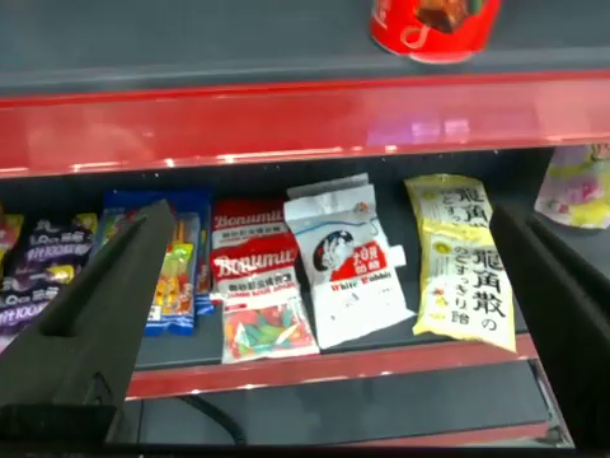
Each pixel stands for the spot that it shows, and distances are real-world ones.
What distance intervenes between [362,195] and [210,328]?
293 millimetres

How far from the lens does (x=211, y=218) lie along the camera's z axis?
26.04 inches

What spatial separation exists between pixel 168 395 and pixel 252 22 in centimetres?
47.8

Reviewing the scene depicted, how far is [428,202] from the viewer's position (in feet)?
2.247

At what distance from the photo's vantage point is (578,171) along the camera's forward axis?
63.9 centimetres

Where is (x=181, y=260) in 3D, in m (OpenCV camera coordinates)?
(-0.175, 0.045, 0.595)

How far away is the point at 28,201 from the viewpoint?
669mm

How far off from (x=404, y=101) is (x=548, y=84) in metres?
0.080

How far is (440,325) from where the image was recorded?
55.9 cm

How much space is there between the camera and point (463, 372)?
3.066 feet

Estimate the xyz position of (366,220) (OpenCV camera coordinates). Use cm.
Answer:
(9.1, -1.1, 62.4)

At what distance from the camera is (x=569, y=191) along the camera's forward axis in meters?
0.657

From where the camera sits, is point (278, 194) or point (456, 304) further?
point (278, 194)

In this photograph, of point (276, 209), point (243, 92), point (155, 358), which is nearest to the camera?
point (243, 92)

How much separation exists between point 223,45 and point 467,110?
5.44 inches

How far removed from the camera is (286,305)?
56.4 cm

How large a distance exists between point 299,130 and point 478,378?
34.92 inches

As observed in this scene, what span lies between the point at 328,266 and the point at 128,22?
40.1 cm

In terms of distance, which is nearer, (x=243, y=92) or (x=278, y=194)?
(x=243, y=92)

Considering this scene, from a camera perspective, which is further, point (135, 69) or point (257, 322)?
point (257, 322)

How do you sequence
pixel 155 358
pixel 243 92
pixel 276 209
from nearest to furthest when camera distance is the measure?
pixel 243 92 < pixel 155 358 < pixel 276 209

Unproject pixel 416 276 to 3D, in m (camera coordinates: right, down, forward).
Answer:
(0.162, 0.070, 0.618)

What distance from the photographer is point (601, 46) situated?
23.1 cm
